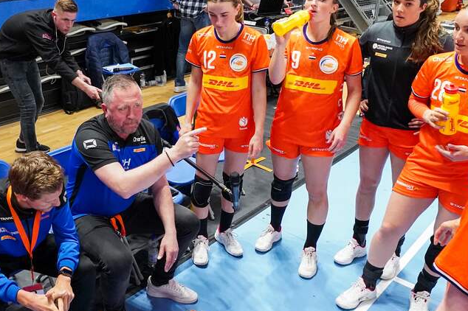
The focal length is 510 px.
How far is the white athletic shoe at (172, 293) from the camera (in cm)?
346.1
